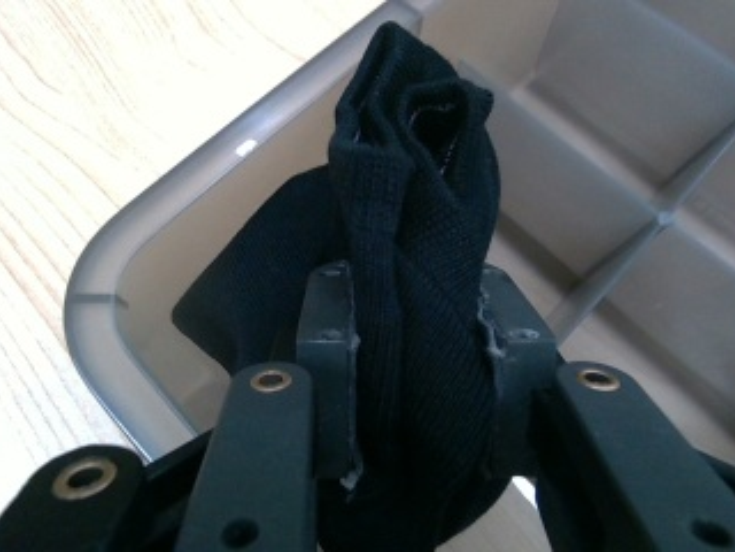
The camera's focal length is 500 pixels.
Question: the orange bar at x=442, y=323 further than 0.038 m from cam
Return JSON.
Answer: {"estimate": null}

Question: Camera distance of the bunched black knit sock at x=419, y=182? Answer in meters. Return JSON.
Answer: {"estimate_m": 0.083}

Question: How much distance separates the camera from the point at x=51, y=24? Answer in meters. Return JSON.
Answer: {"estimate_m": 0.215}

